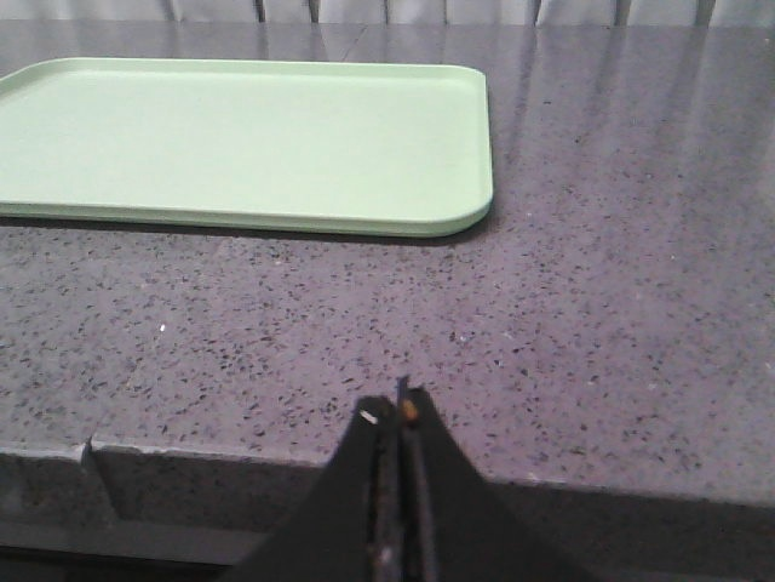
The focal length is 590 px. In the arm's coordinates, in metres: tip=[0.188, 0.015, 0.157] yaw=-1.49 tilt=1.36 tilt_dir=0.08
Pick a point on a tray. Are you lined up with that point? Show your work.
Tray: at (244, 138)
Where the gripper would land if it went straight down: below the picture
Gap right in the picture ≈ -0.095 m
Gap up in the picture ≈ 0.292 m
Picture right, in the arm's axes = (cos(yaw), sin(yaw)) = (cos(-1.49), sin(-1.49)) = (0.081, -0.997)
Picture up, in the arm's axes = (-sin(yaw), cos(yaw)) = (0.997, 0.081)
Move = gap right × picture right + gap up × picture up = -0.095 × (0.081, -0.997) + 0.292 × (0.997, 0.081) = (0.283, 0.118) m
Target = tip + move = (0.188, 0.015) + (0.283, 0.118) = (0.471, 0.133) m
Distance to move = √(0.283² + 0.118²) = 0.307 m
Lined up (within 0.02 m)? 0.307 ≥ 0.02, so no
